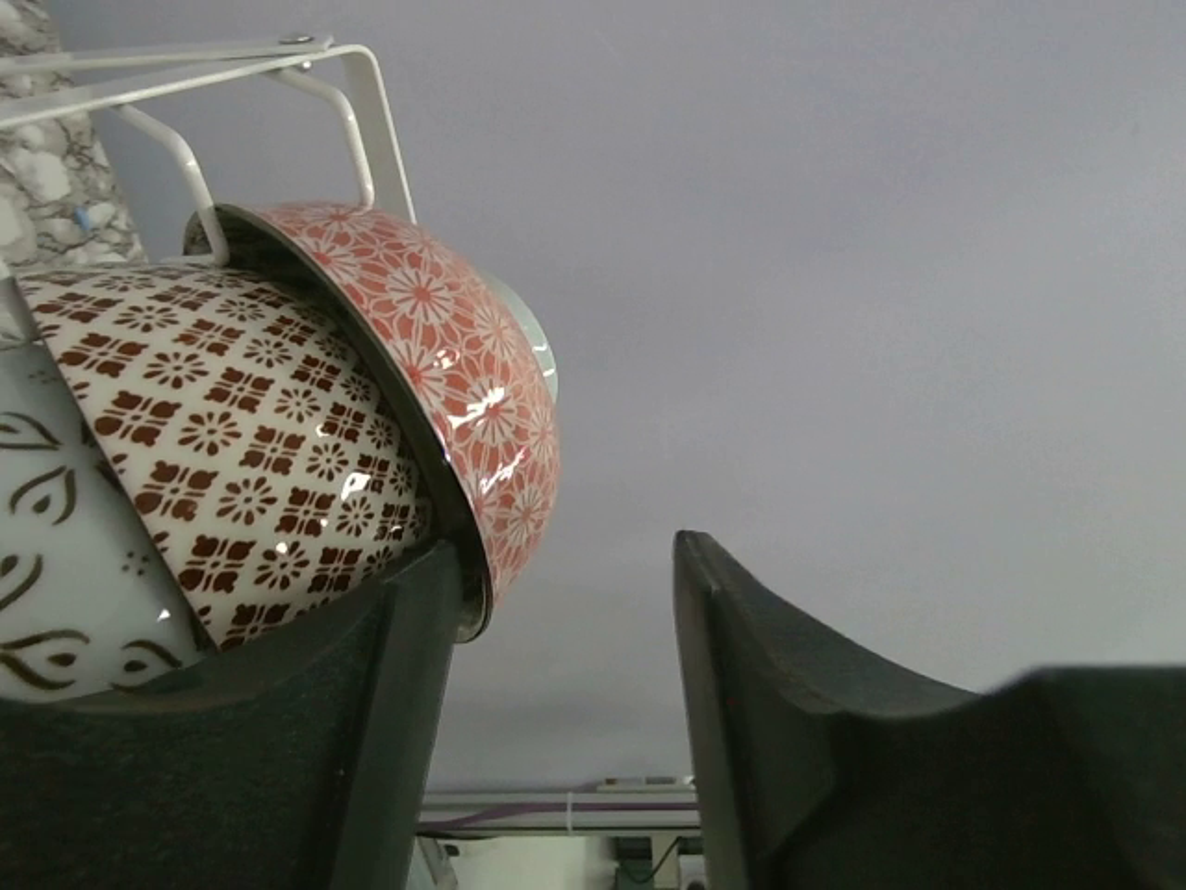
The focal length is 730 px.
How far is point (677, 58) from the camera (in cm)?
38.1
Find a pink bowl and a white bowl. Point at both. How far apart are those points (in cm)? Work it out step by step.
Pink bowl: at (451, 338), depth: about 14.2 cm
White bowl: at (97, 620), depth: about 9.8 cm
Difference in the image plane: about 6.0 cm
Depth difference = 14.2 - 9.8 = 4.4 cm
Straight-line distance = sqrt(difference in the image plane^2 + depth difference^2) = sqrt(6.0^2 + 4.4^2) = 7.4 cm
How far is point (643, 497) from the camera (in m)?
0.54
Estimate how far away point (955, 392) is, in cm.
47.1
